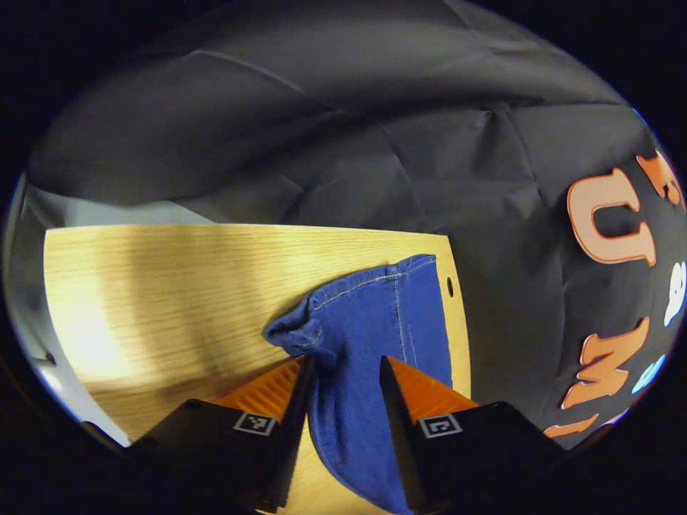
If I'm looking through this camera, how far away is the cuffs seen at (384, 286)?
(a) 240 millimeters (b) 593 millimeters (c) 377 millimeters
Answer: a
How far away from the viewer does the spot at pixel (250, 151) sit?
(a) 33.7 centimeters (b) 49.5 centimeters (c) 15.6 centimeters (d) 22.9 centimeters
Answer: b
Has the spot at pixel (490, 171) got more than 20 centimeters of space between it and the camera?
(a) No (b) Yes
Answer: b
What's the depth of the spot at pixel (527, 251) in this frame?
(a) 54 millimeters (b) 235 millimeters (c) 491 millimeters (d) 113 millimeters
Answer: c
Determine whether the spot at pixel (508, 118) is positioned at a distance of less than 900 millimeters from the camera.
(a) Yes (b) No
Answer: a
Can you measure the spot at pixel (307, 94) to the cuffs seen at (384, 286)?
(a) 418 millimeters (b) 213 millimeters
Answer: a
